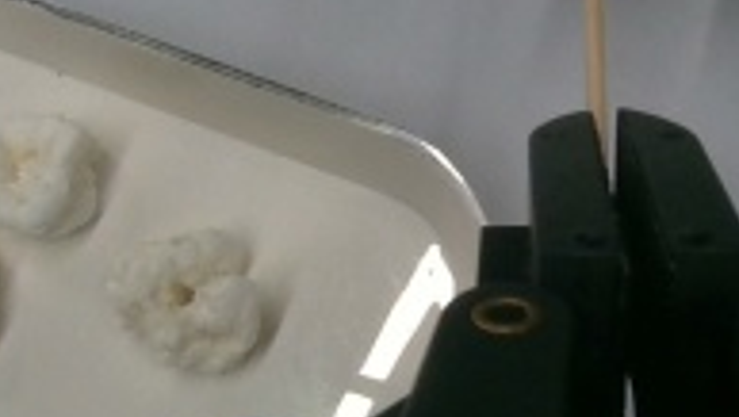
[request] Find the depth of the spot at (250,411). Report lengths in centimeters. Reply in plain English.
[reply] The distance between the lens and the spot at (250,411) is 15 centimeters.
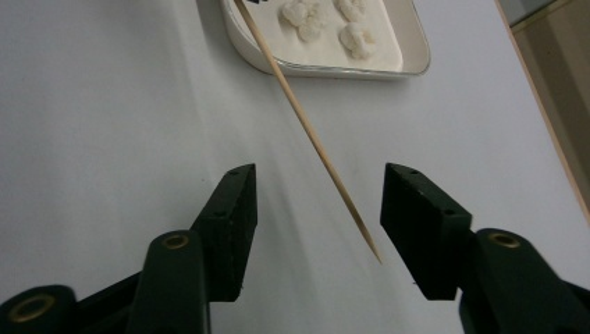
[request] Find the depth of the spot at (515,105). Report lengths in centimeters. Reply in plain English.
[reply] The distance between the lens and the spot at (515,105) is 31 centimeters.
